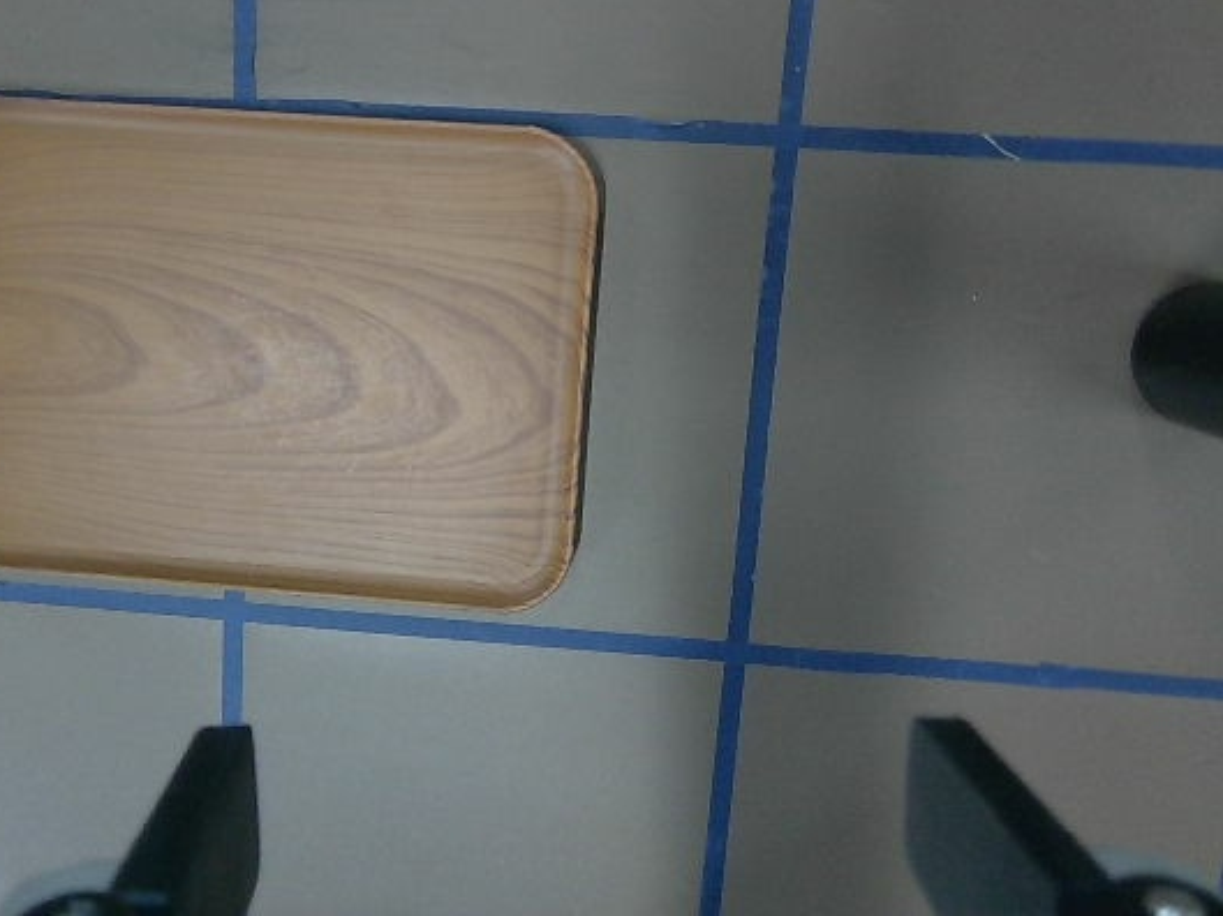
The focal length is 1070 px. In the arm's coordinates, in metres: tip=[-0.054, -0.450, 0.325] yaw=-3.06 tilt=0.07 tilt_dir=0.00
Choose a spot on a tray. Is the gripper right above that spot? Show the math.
Tray: pixel (267, 350)
Going straight down, the gripper lands at: (575, 410)
Offset right in the picture ≈ -0.145 m
Offset up in the picture ≈ 0.030 m
Picture right, in the arm's axes = (cos(yaw), sin(yaw)) = (cos(-3.06), sin(-3.06)) = (-0.997, -0.082)
Picture up, in the arm's axes = (-sin(yaw), cos(yaw)) = (0.082, -0.997)
Move = offset right × picture right + offset up × picture up = -0.145 × (-0.997, -0.082) + 0.030 × (0.082, -0.997) = (0.147, -0.018) m
New position = tip + move = (-0.054, -0.450) + (0.147, -0.018) = (0.093, -0.468) m
Length of the move = √(0.147² + (-0.018)²) = 0.148 m
Lined up (within 0.02 m)? 0.148 ≥ 0.02, so no
